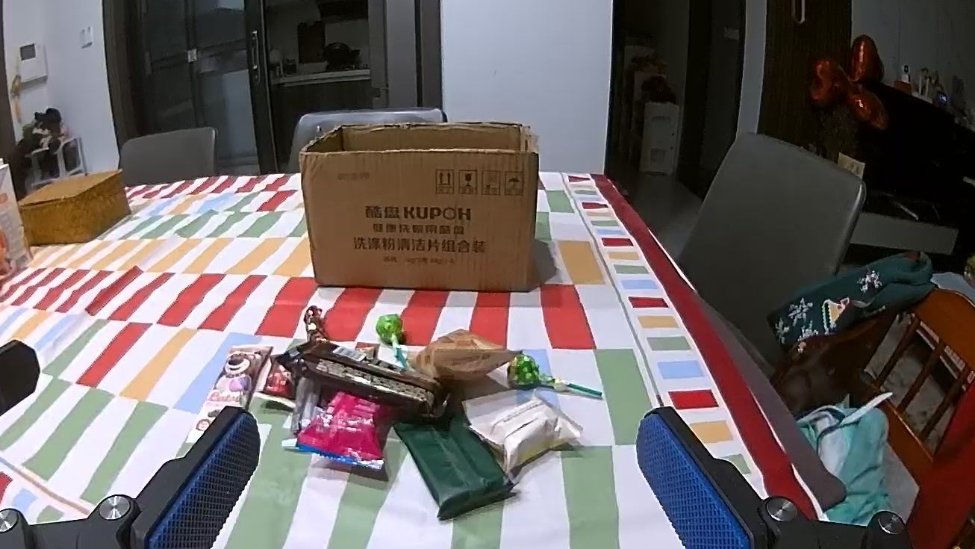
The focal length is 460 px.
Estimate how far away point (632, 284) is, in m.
0.489
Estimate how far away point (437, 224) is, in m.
0.449
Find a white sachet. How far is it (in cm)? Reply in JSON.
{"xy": [522, 430], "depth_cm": 28.0}
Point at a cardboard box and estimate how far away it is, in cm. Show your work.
Position in the image: (427, 205)
Opposite edges: (305, 206), (536, 206)
Apparent span = 536 − 305 = 231 px
Actual span ≈ 23.0 cm
Depth = focal length × actual span ÷ apparent span = 460 × 23.0 ÷ 231 = 45.8 cm
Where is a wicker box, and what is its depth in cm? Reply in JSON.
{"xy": [66, 211], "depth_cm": 62.8}
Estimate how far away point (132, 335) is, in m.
0.411
